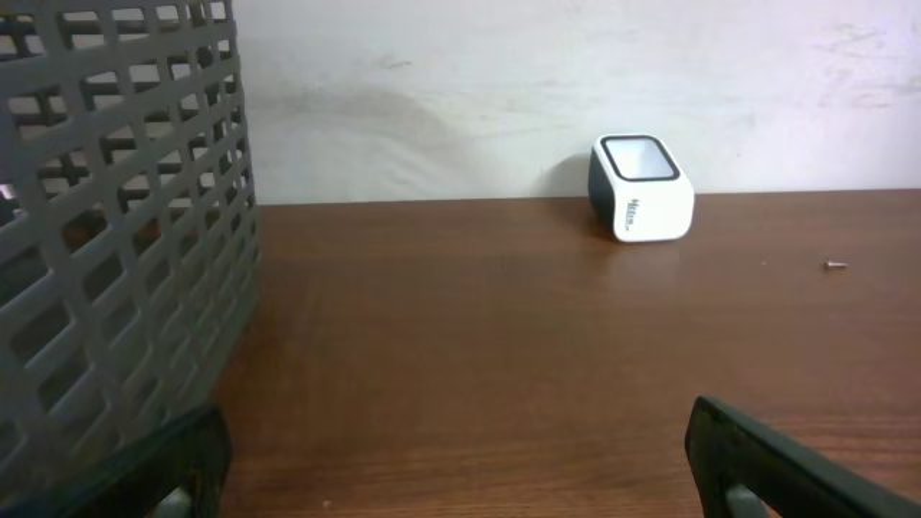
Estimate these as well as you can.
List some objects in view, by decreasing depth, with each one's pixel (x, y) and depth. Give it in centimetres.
white cube device: [636, 187], 49.5 cm
gray plastic basket: [130, 255], 21.0 cm

